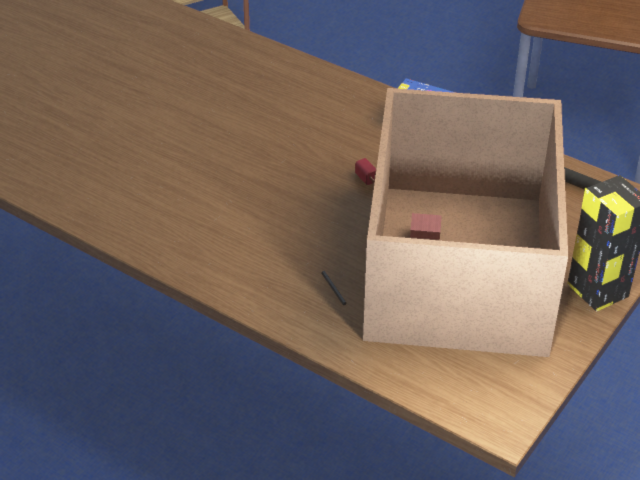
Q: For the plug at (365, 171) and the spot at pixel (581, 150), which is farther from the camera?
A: The spot at pixel (581, 150).
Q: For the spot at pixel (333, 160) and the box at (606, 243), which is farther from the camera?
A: The spot at pixel (333, 160).
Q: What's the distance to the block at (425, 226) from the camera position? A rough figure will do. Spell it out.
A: Two hundred seventeen centimetres.
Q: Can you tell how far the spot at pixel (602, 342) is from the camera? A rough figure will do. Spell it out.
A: Two hundred two centimetres.
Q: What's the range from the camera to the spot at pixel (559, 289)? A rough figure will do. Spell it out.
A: One hundred ninety centimetres.
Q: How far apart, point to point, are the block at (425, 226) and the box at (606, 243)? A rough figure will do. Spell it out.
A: Thirty-three centimetres.
